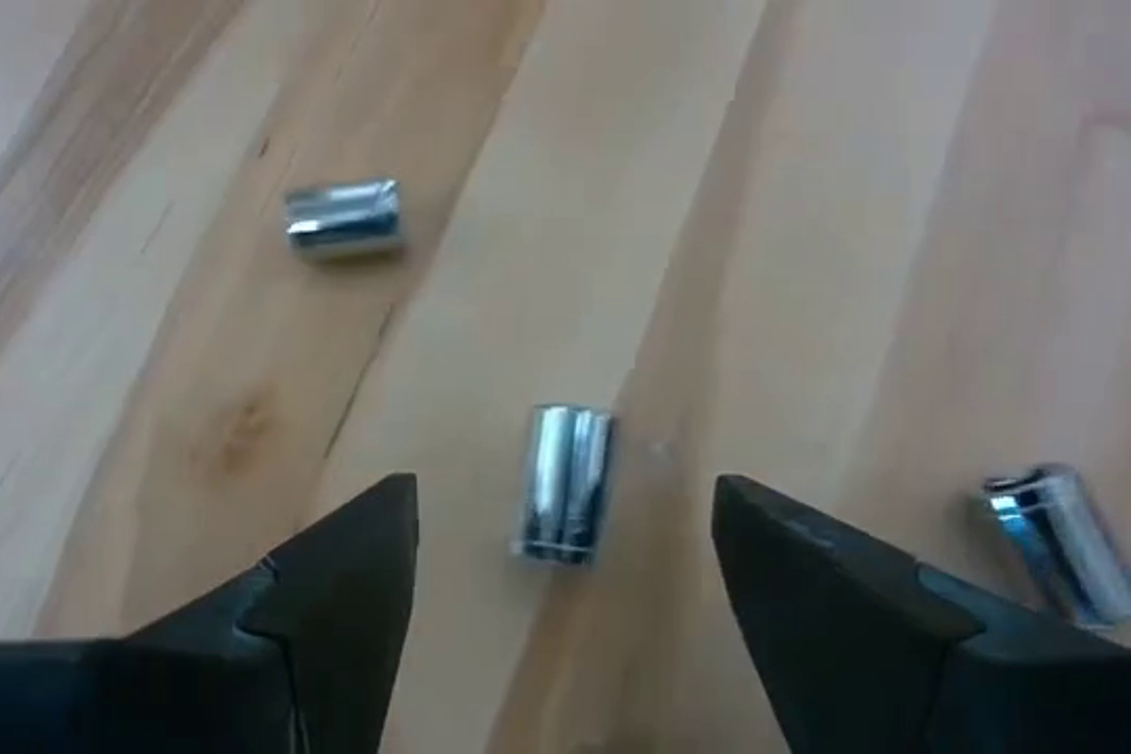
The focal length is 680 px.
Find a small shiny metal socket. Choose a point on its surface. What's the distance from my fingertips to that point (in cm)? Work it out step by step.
Where the fingertips would meet: pixel (569, 502), depth ≈ 11.0 cm
Small shiny metal socket: pixel (1037, 503), depth ≈ 11.8 cm
Forward = object depth − fingertip depth = 11.8 − 11.0 = 0.8 cm
Right of the fingertips ≈ 8.3 cm
Down from the fingertips ≈ 0.2 cm
Straight-line distance = √(forward² + right² + down²) = √(0.8² + 8.3² + 0.2²) = 8.3 cm
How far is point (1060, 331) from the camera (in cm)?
13.4
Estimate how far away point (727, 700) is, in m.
0.12
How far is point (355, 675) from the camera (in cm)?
7.5
